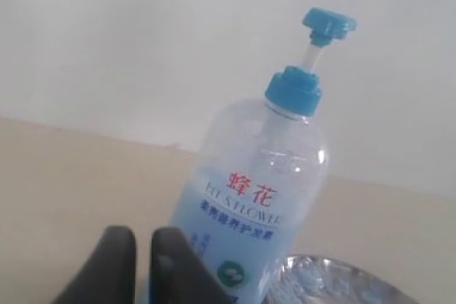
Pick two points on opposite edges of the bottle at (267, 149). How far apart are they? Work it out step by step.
Real size ≈ 8.2 cm
Opposite edges: (212, 122), (323, 178)
Apparent size = √((323 - 212)² + (178 - 122)²) = 124 px
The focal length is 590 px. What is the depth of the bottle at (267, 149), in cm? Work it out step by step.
Distance from the camera = focal length × real size / apparent size = 590 × 8.2 / 124 = 39.0 cm
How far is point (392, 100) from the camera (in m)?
0.793
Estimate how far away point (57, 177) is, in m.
0.592
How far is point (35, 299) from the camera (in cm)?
42.1
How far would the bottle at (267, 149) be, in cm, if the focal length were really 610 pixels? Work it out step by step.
Distance from the camera = focal length × real size / apparent size = 610 × 8.2 / 124 = 40.3 cm
